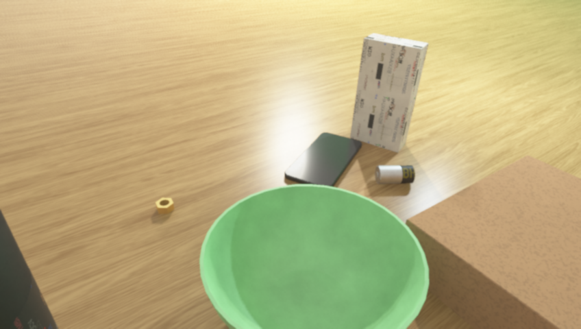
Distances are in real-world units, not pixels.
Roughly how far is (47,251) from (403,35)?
3.908ft

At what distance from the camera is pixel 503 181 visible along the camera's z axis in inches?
17.62

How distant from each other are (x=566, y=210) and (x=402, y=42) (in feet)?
0.990

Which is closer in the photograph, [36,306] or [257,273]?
[36,306]

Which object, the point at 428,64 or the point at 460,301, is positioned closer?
the point at 460,301

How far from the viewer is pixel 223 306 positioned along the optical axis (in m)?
0.315

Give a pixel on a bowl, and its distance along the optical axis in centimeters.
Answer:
(313, 262), 40.6 centimeters

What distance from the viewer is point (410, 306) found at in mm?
310

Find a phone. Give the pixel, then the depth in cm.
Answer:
(323, 160), 57.6 cm

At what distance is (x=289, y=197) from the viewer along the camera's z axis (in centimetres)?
41.1

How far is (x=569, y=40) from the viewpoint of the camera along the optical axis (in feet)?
4.261

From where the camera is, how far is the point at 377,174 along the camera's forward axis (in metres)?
0.536

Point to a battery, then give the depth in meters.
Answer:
(394, 174), 0.529 meters

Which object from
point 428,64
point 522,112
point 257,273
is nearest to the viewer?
point 257,273

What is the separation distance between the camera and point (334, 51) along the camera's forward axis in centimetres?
108.8

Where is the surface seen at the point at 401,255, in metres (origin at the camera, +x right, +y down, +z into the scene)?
(0.105, 0.086, 0.359)

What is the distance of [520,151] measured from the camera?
64.0cm

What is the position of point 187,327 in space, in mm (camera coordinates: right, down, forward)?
(-93, 147, 344)

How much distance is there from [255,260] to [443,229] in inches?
7.47

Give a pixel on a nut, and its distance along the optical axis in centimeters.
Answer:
(164, 205), 47.0 centimeters

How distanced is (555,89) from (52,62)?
3.965ft
